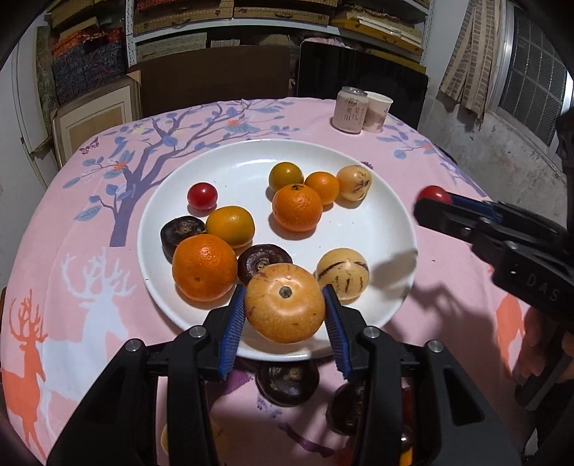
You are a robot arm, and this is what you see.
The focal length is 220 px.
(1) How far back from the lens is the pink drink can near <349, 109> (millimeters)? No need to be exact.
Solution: 363 mm
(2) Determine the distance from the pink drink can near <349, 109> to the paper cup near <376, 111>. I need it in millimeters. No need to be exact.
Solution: 73 mm
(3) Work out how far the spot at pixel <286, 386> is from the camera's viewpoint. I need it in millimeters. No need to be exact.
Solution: 114 mm
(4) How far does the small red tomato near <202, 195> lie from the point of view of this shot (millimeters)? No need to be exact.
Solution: 200 mm
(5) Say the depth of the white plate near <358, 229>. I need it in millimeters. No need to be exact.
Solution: 219 mm
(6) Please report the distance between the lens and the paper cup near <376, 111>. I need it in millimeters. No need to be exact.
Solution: 382 mm
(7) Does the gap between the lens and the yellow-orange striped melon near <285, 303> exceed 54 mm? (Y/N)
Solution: Y
